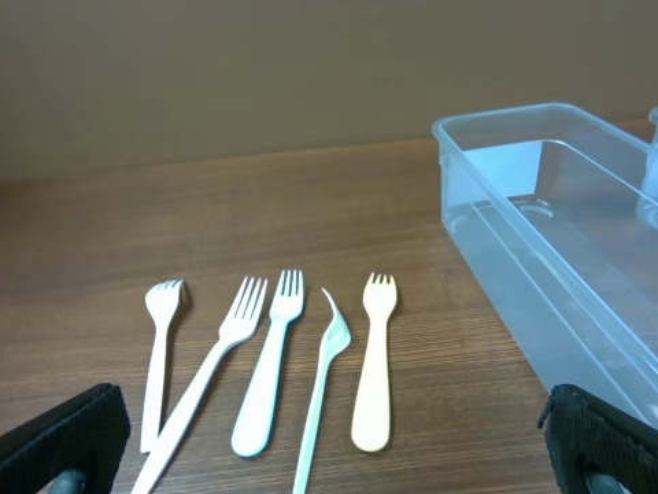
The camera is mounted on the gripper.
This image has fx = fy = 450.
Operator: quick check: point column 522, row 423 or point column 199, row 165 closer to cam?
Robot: point column 522, row 423
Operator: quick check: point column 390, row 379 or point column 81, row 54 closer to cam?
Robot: point column 390, row 379
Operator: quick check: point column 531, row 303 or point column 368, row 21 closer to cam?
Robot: point column 531, row 303
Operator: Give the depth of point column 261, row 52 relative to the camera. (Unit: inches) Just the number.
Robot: 21
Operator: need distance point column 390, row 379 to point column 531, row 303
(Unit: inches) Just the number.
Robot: 4
